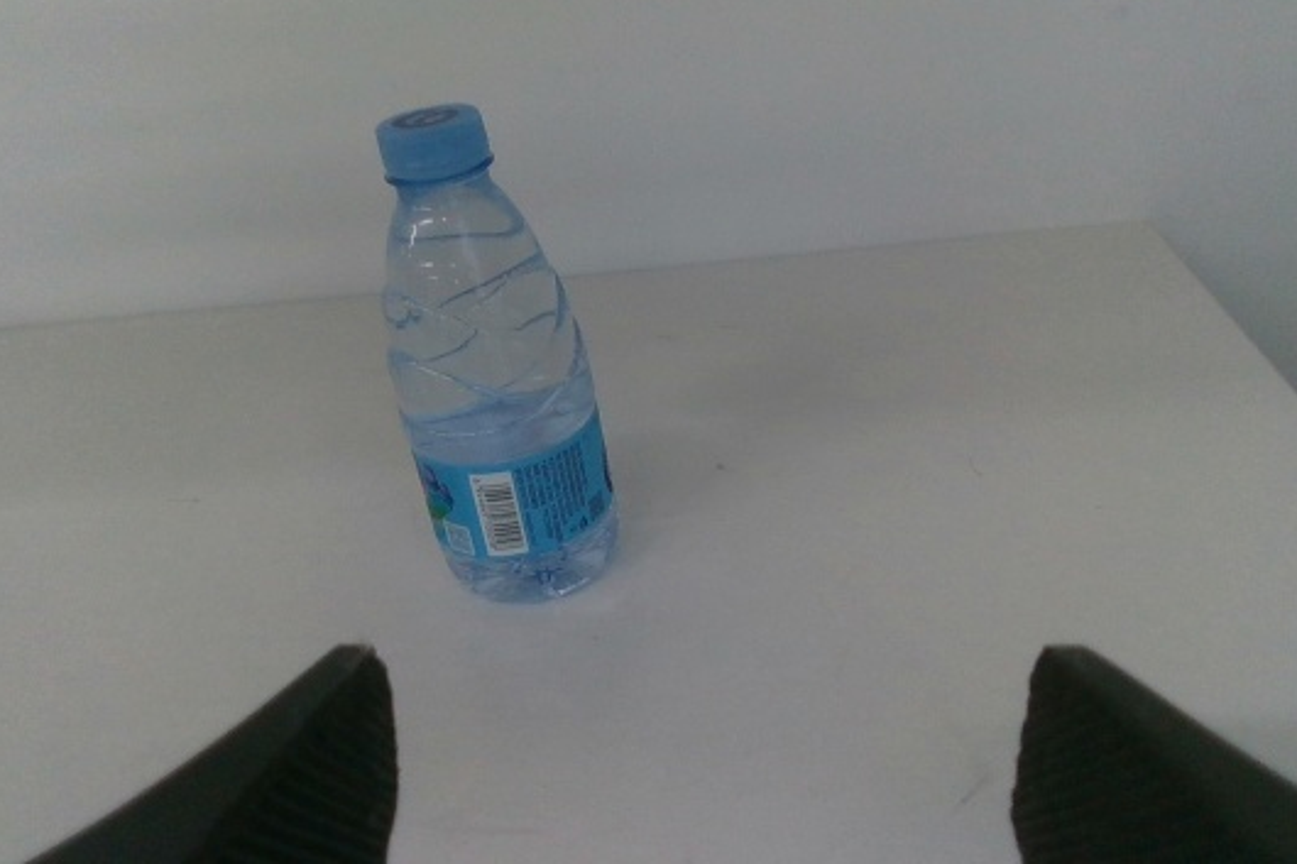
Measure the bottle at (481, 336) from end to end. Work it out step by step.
Physical size ≈ 16.7 cm
Opposite edges: (428, 109), (544, 598)
Apparent size = √((544 - 428)² + (598 - 109)²) = 503 px
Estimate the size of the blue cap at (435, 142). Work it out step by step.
Physical size ≈ 3.0 cm
Opposite edges: (381, 156), (484, 130)
Apparent size = √((484 - 381)² + (156 - 130)²) = 106 px
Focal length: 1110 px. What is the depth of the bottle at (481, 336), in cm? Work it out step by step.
Depth = focal length · physical size / apparent size = 1110 · 16.7 / 503 = 36.9 cm
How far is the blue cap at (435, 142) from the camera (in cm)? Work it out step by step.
Depth = focal length · physical size / apparent size = 1110 · 3.0 / 106 = 31.4 cm
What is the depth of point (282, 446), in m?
0.51
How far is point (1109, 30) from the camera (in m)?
0.57
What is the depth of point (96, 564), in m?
0.45
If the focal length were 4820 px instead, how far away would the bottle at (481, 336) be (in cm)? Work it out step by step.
Depth = focal length · physical size / apparent size = 4820 · 16.7 / 503 = 160.0 cm
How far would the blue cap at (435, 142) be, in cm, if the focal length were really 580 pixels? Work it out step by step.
Depth = focal length · physical size / apparent size = 580 · 3.0 / 106 = 16.4 cm
